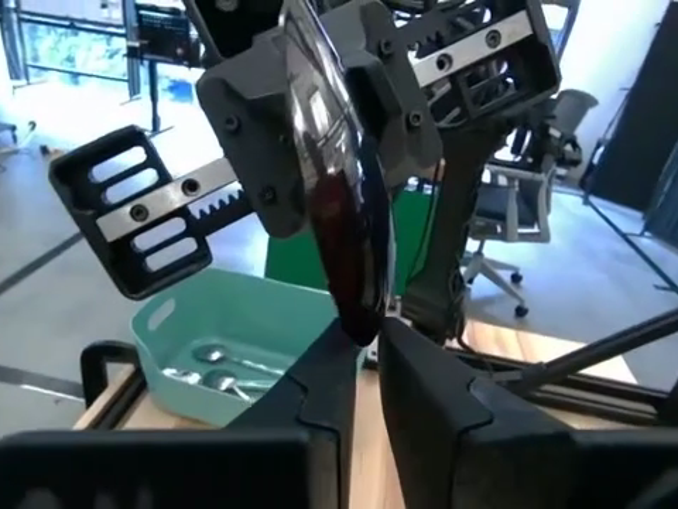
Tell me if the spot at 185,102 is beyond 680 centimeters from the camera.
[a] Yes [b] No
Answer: b
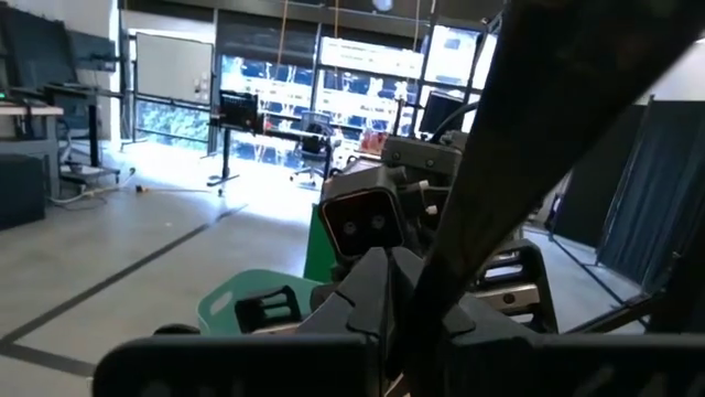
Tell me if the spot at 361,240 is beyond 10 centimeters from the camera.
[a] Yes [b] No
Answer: a
